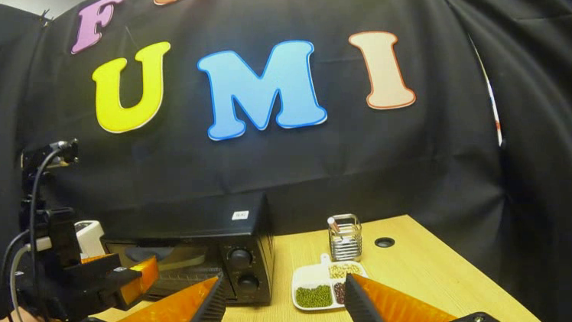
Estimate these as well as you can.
- Quick one: depth of the table at column 438, row 281?
- 37.3 cm
- Quick one: depth of the surface at column 363, row 307?
- 9.8 cm
- Quick one: depth of the surface at column 109, row 174?
- 67.5 cm
- Quick one: depth of the oven at column 216, row 254?
- 37.9 cm
